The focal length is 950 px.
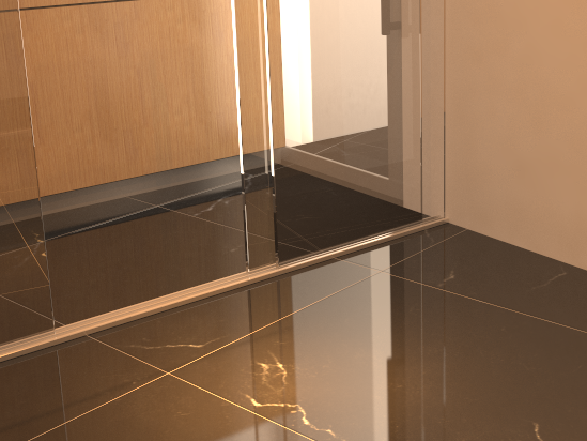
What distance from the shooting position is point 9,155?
2.93 meters

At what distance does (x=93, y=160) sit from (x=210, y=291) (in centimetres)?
128

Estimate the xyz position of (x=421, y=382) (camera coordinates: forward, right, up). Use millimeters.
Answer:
(2764, 372, -467)

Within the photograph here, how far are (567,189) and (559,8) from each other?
67 cm

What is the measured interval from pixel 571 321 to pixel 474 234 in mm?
874

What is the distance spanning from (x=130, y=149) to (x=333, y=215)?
1266 millimetres

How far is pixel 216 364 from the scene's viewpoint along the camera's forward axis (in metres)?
2.94

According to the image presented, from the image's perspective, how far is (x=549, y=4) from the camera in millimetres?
3344

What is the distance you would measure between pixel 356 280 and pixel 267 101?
0.73m

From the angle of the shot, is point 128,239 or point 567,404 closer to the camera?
point 567,404

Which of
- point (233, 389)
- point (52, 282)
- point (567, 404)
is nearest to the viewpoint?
point (567, 404)

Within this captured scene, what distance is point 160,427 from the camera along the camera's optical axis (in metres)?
2.62

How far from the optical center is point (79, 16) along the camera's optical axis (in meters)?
4.20

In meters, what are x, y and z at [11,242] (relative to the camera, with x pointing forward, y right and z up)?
(3.00, -0.86, -0.06)

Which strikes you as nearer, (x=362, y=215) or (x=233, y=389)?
(x=233, y=389)

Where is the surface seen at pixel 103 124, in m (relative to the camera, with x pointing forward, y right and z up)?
(4.40, -0.87, 0.44)

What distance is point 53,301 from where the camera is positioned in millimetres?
3464

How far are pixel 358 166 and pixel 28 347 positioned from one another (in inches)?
54.6

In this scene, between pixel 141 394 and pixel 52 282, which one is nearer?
pixel 141 394

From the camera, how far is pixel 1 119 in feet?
9.46

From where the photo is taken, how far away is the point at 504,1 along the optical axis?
3514 millimetres

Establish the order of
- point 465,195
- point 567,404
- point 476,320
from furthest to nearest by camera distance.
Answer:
point 465,195 > point 476,320 > point 567,404

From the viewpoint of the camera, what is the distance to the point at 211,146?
187 inches
